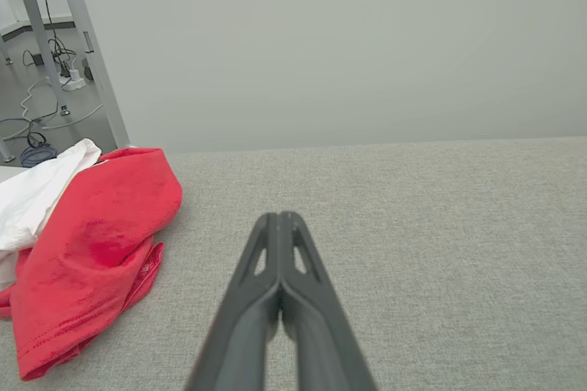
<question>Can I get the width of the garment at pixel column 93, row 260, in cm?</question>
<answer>approx. 8.0 centimetres</answer>
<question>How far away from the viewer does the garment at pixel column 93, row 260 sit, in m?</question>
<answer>approx. 0.270 metres</answer>
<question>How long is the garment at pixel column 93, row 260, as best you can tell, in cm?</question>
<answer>approx. 18.6 centimetres</answer>
